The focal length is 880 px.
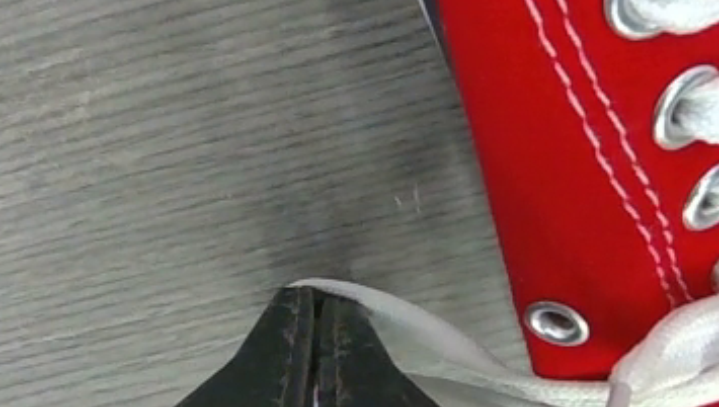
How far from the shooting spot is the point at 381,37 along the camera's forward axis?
0.426 feet

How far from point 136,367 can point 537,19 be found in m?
0.101

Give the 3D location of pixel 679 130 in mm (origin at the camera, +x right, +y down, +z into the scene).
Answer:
(33, -8, 92)

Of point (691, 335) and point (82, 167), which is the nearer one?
point (691, 335)

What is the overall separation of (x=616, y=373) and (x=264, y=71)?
0.065 m

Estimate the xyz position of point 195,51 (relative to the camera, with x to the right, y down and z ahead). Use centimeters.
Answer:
(-2.4, -2.2, 12.9)

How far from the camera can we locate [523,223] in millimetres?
102

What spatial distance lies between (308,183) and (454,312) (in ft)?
0.117

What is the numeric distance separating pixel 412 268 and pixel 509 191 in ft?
0.165

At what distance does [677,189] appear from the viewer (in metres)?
0.096

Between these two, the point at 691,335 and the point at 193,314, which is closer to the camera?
the point at 691,335

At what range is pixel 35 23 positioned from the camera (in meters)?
0.126

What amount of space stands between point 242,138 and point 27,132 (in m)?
0.033

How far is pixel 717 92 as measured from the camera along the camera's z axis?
8.9cm

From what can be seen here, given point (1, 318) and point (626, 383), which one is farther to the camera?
point (1, 318)

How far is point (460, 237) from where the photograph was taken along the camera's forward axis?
147 mm

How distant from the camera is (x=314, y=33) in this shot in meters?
0.129

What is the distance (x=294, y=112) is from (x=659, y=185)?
59mm

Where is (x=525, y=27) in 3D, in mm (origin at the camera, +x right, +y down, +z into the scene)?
(16, -17, 87)

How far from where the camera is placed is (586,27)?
0.280 ft

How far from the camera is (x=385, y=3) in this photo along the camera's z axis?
0.127 m
